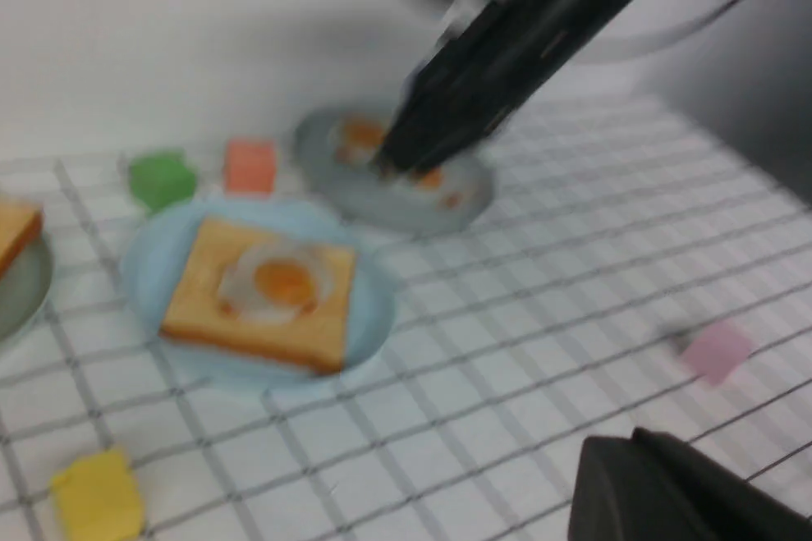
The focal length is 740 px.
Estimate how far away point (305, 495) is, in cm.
41.4
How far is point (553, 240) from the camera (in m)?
0.691
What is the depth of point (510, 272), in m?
0.636
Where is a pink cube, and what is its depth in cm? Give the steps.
Position in the image: (720, 347)
Opposite edges: (698, 373), (737, 330)
Size in pixels = √((737 - 698)² + (373 - 330)²) = 58 px
Actual size ≈ 4.3 cm
Depth = focal length · actual size / size in pixels = 740 · 4.3 / 58 = 54.9 cm
